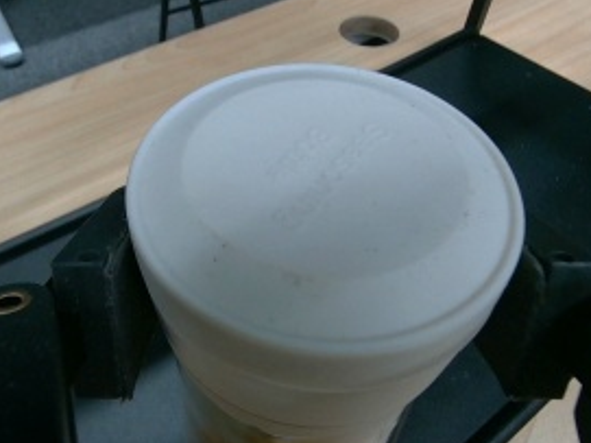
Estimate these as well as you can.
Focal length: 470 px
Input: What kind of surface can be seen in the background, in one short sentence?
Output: It is a light wood-grain tabletop with a round hole in it.
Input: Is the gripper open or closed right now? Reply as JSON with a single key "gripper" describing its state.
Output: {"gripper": "open, with its jaws apart on either side of the white-lidded container"}
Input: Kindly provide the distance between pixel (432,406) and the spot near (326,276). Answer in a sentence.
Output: The vector from pixel (432,406) to the spot near (326,276) has a length of 6.4 inches.
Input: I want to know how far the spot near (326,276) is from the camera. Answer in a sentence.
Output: Seen from the camera, the spot near (326,276) lies at a depth of 2.0 inches.
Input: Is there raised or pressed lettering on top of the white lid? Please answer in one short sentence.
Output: Yes, there is faint lettering on the lid.
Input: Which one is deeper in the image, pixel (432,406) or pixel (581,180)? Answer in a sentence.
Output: Of pixel (581,180) and pixel (432,406), the one with the larger depth is pixel (581,180).
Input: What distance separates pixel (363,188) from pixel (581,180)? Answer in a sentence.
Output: The segment joining pixel (363,188) and pixel (581,180) has a length of 10.4 inches.
